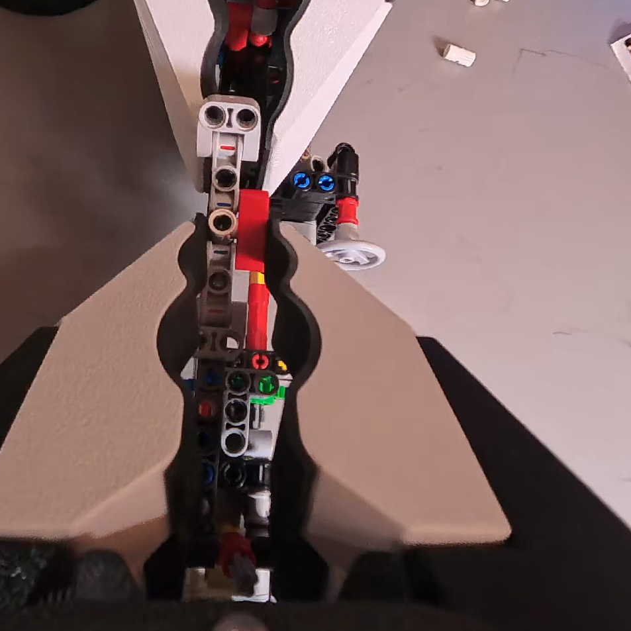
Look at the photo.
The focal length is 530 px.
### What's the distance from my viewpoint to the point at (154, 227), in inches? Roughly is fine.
About 10 in.

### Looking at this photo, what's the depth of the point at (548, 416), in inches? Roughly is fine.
It's roughly 12 in from the lens.

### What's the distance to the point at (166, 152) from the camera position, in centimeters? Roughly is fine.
25 cm.

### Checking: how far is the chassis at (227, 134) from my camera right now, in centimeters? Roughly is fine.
Approximately 13 cm.

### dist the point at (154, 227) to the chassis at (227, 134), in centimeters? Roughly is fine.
roughly 12 cm

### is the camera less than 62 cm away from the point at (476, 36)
yes

